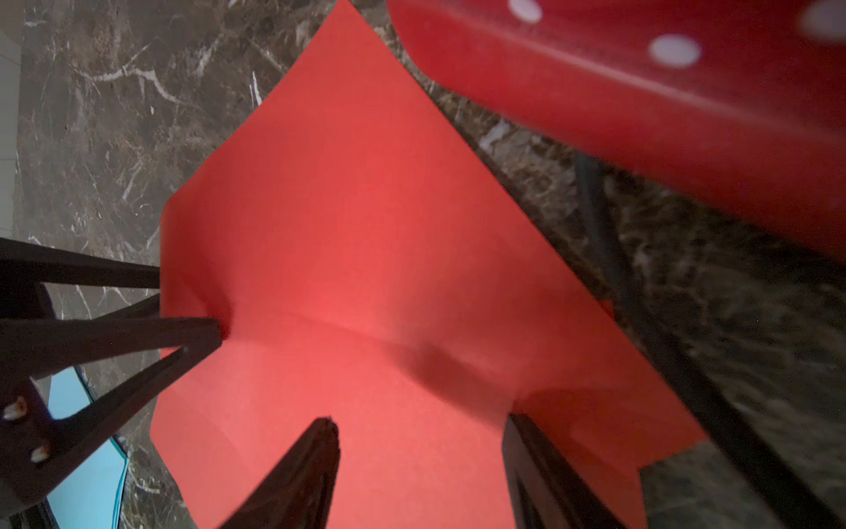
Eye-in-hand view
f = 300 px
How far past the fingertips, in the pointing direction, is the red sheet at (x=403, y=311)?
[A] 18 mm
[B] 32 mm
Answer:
B
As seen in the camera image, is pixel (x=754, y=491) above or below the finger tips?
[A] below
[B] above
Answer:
A
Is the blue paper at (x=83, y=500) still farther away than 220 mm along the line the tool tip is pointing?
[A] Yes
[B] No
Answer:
B
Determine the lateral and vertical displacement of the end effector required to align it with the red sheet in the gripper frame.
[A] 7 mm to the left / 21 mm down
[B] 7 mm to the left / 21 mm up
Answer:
B
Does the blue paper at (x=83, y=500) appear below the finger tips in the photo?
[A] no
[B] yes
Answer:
B
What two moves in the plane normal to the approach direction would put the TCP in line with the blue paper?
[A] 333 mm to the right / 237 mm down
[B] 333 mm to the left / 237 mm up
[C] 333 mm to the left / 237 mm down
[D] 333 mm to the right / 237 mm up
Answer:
C
